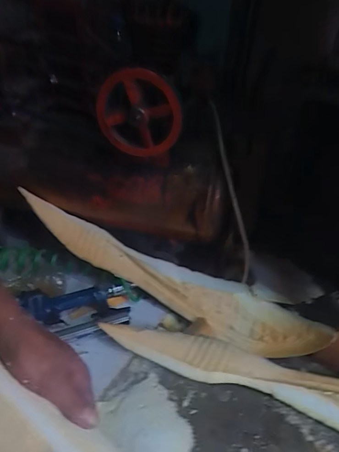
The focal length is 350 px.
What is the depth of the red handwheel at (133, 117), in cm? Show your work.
Opposite edges: (138, 67), (138, 157)
Real span ≈ 15.6 cm
Apparent span = 157 - 67 = 90 px
Depth = focal length · real span / apparent span = 350 · 15.6 / 90 = 60.7 cm
